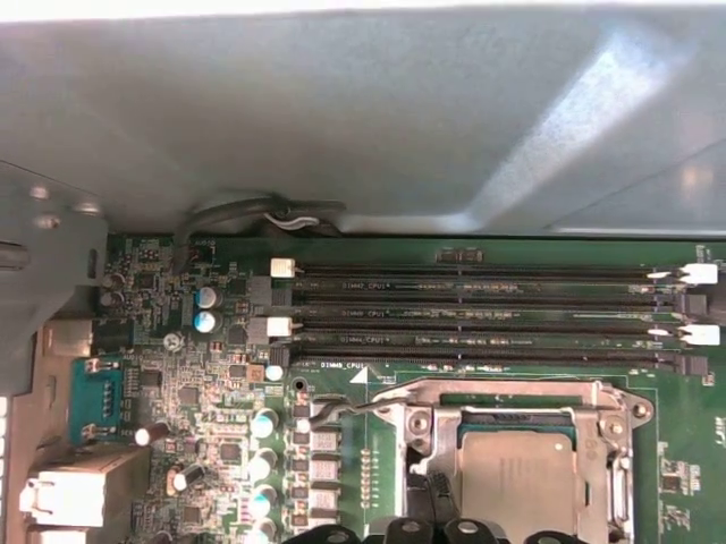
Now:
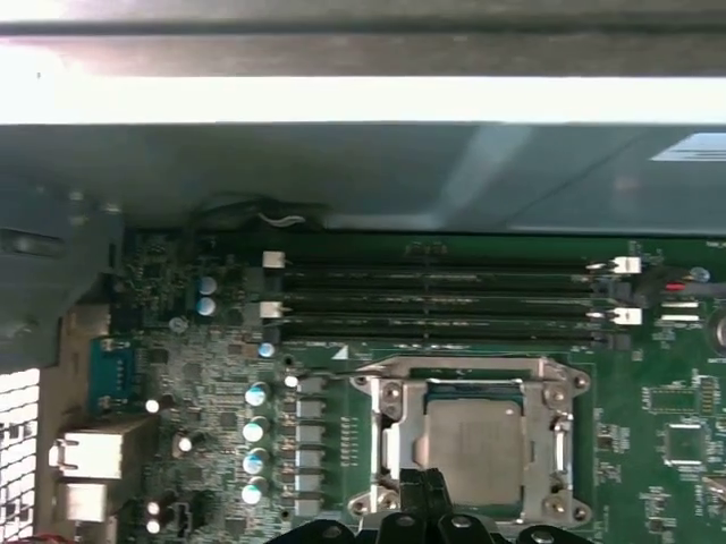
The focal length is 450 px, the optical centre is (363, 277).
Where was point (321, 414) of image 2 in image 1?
[337, 446]
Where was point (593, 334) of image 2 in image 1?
[657, 355]
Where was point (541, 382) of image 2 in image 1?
[596, 411]
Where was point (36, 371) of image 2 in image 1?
[4, 400]
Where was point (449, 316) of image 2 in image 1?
[486, 333]
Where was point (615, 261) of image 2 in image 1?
[684, 269]
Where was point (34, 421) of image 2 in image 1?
[1, 458]
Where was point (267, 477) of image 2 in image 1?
[275, 519]
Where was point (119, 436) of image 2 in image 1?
[101, 476]
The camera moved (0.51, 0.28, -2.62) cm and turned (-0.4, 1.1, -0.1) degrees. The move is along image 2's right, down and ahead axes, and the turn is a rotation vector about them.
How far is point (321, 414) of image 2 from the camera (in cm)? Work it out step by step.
In image 1: (337, 446)
Lens distortion: small
With the camera's turn undone = (337, 446) rotated by (0.4, -1.1, 0.1) degrees = (328, 443)
Parallax in y = 443 - 414 = 29 px
Pixels from centre = 443 - 277 = 166 px
Depth = (focal length * move down - pixels from centre * move ahead) / parallax = (450 * 0.28 - 166 * (-2.62)) / 29 = (126 - (-434.92)) / 29 = 560.92 / 29 = 19.3 cm
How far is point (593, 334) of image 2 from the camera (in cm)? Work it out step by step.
In image 1: (657, 355)
Lens distortion: small
With the camera's turn undone = (657, 355) rotated by (0.4, -1.1, 0.1) degrees = (644, 351)
Parallax in x = 644 - 593 = 51 px
Pixels from centre = 644 - 363 = 281 px
Depth = (focal length * move right - pixels from centre * move ahead) / parallax = (450 * 0.51 - 281 * (-2.62)) / 51 = (229.5 - (-736.22)) / 51 = 965.72 / 51 = 18.9 cm
